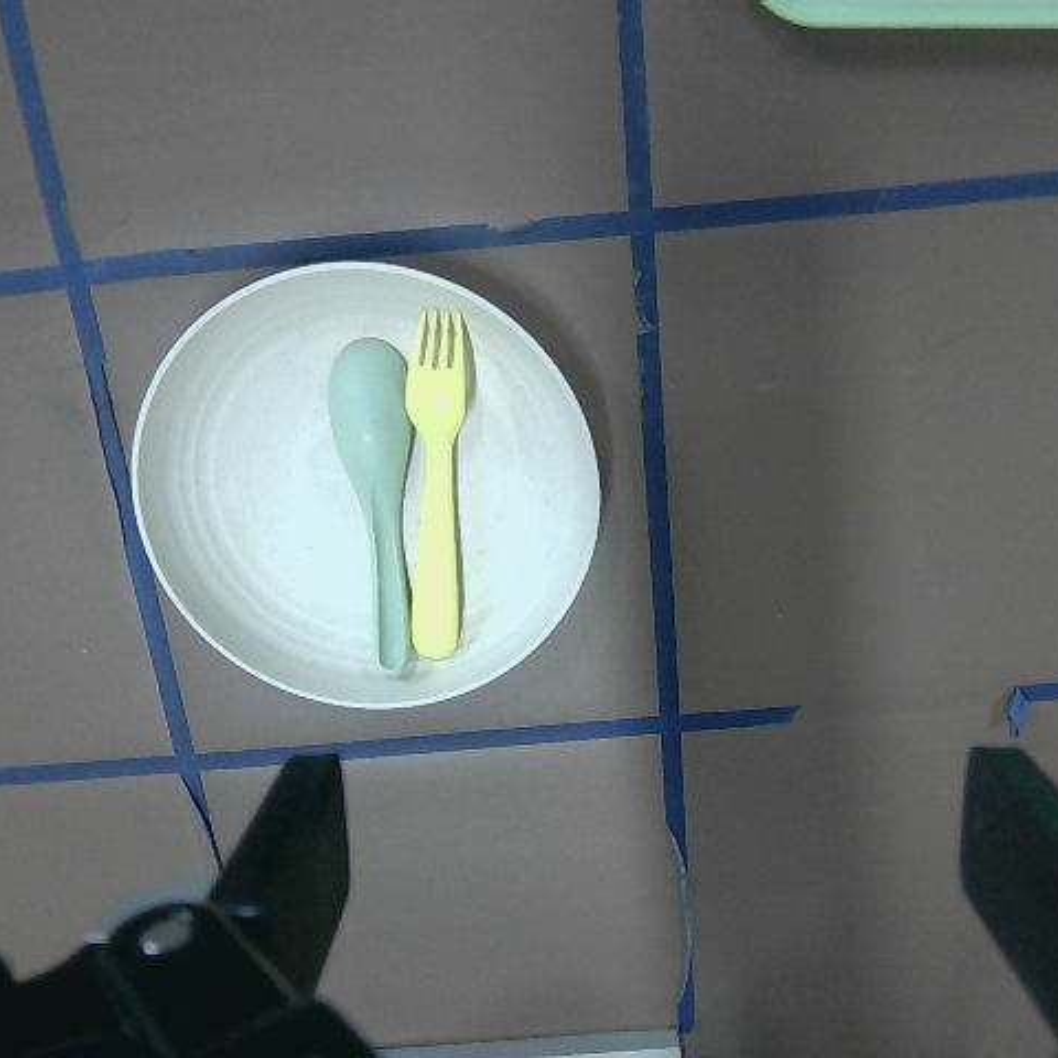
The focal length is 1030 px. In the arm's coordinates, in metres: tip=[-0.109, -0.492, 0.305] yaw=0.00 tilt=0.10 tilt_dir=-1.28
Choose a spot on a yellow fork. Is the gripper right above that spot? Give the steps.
Yellow fork: at (435, 397)
Where the gripper would land: (597, 402)
Error right in the picture ~ -0.068 m
Error up in the picture ~ 0.008 m
Picture right, in the arm's axes = (cos(yaw), sin(yaw)) = (cos(0.00), sin(0.00)) = (1.000, 0.000)
Picture up, in the arm's axes = (-sin(yaw), cos(yaw)) = (0.000, 1.000)
Move = error right * picture right + error up * picture up = -0.068 * (1.000, 0.000) + 0.008 * (0.000, 1.000) = (-0.068, 0.008) m
Goal = tip + move = (-0.109, -0.492) + (-0.068, 0.008) = (-0.177, -0.484) m
Distance to move = sqrt((-0.068)**2 + 0.008**2) = 0.068 m
Lined up (within 0.02 m)? 0.068 >= 0.02, so no
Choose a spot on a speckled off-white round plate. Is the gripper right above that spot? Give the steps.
Speckled off-white round plate: at (243, 497)
Where the gripper would land: (597, 402)
Error right in the picture ~ -0.159 m
Error up in the picture ~ -0.038 m
Picture right, in the arm's axes = (cos(yaw), sin(yaw)) = (cos(0.00), sin(0.00)) = (1.000, 0.000)
Picture up, in the arm's axes = (-sin(yaw), cos(yaw)) = (0.000, 1.000)
Move = error right * picture right + error up * picture up = -0.159 * (1.000, 0.000) + (-0.038) * (0.000, 1.000) = (-0.159, -0.038) m
Goal = tip + move = (-0.109, -0.492) + (-0.159, -0.038) = (-0.268, -0.530) m
Distance to move = sqrt((-0.159)**2 + (-0.038)**2) = 0.163 m
Lined up (within 0.02 m)? 0.163 >= 0.02, so no
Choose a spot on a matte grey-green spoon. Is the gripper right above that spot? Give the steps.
Matte grey-green spoon: at (371, 424)
Where the gripper would land: (597, 402)
Error right in the picture ~ -0.096 m
Error up in the picture ~ -0.003 m
Picture right, in the arm's axes = (cos(yaw), sin(yaw)) = (cos(0.00), sin(0.00)) = (1.000, 0.000)
Picture up, in the arm's axes = (-sin(yaw), cos(yaw)) = (0.000, 1.000)
Move = error right * picture right + error up * picture up = -0.096 * (1.000, 0.000) + (-0.003) * (0.000, 1.000) = (-0.096, -0.003) m
Goal = tip + move = (-0.109, -0.492) + (-0.096, -0.003) = (-0.205, -0.495) m
Distance to move = sqrt((-0.096)**2 + (-0.003)**2) = 0.096 m
Lined up (within 0.02 m)? 0.096 >= 0.02, so no
